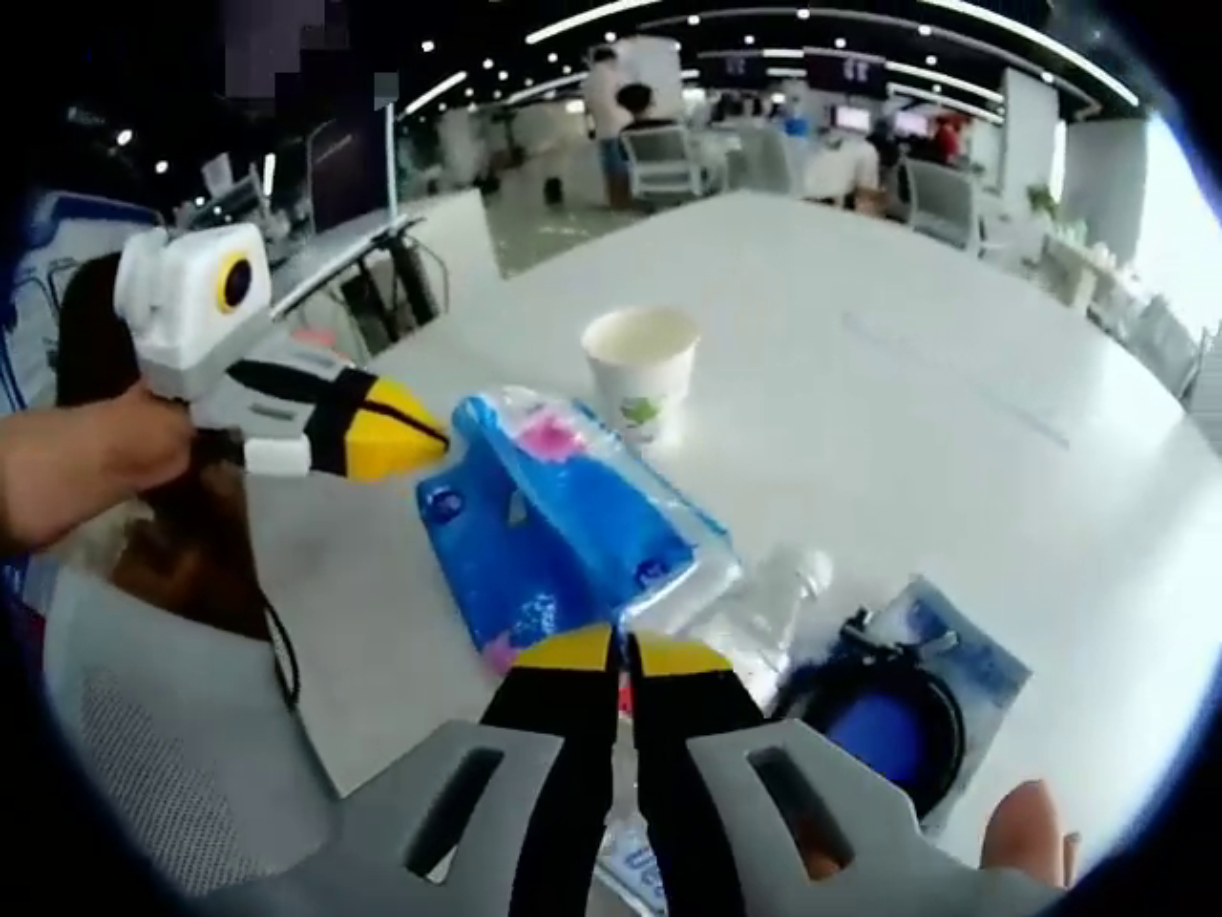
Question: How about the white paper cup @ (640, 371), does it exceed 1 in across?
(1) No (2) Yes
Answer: 2

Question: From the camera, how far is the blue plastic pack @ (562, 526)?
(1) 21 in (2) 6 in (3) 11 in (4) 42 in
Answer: 2

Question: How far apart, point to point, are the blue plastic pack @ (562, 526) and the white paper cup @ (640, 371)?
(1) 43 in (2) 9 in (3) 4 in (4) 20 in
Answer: 3

